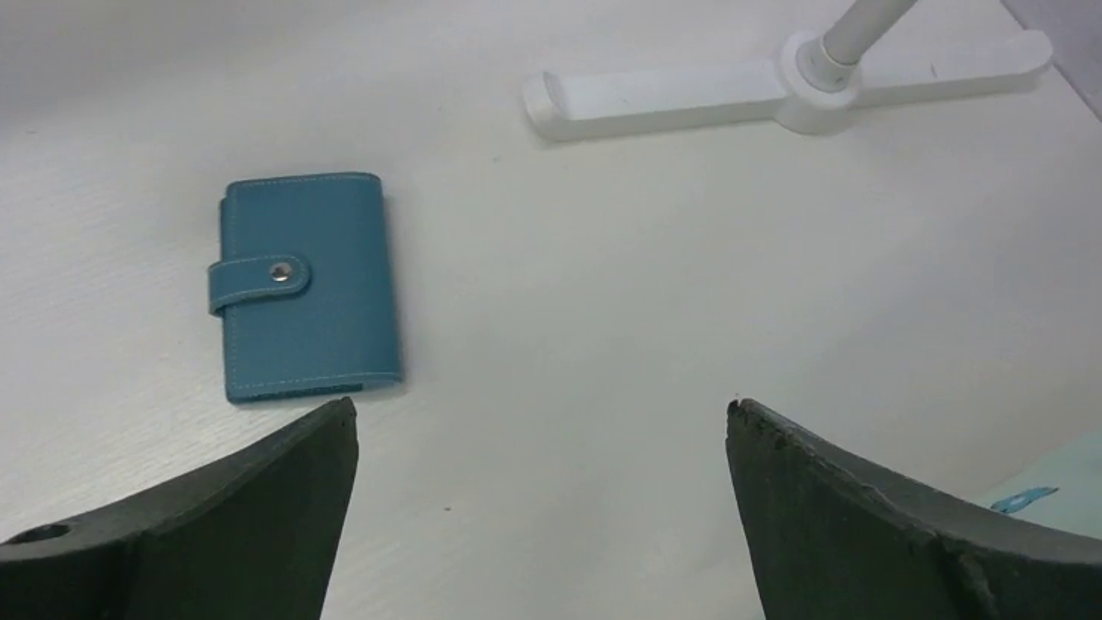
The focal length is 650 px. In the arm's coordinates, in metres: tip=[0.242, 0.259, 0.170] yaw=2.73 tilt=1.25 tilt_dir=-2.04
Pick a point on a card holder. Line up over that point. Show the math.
Card holder: at (299, 276)
Going straight down, the gripper lands at: (475, 494)
Error right in the picture ~ -0.085 m
Error up in the picture ~ 0.090 m
Picture right, in the arm's axes = (cos(yaw), sin(yaw)) = (cos(2.73), sin(2.73)) = (-0.916, 0.400)
Picture up, in the arm's axes = (-sin(yaw), cos(yaw)) = (-0.400, -0.916)
Move = error right * picture right + error up * picture up = -0.085 * (-0.916, 0.400) + 0.090 * (-0.400, -0.916) = (0.042, -0.116) m
Target = tip + move = (0.242, 0.259) + (0.042, -0.116) = (0.284, 0.143) m
Length of the move = sqrt(0.042**2 + (-0.116)**2) = 0.123 m
Lined up already (within 0.02 m)? 0.123 >= 0.02, so no
